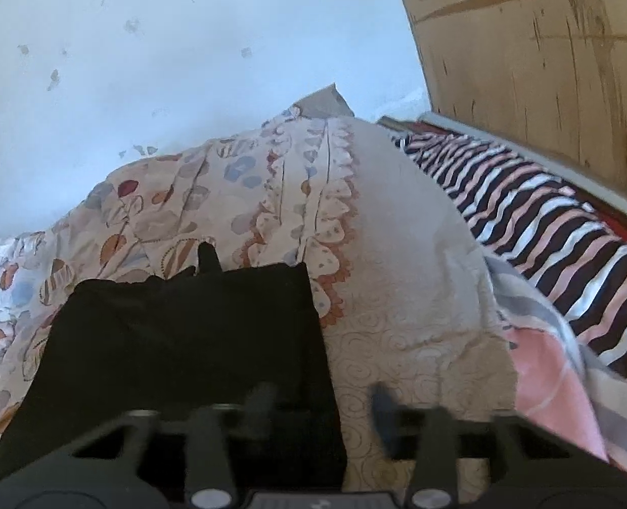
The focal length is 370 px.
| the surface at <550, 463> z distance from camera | 5.6 centimetres |
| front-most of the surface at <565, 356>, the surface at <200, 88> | The surface at <565, 356> |
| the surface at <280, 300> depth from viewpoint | 27.7 centimetres |
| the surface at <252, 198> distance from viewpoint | 51.9 centimetres |
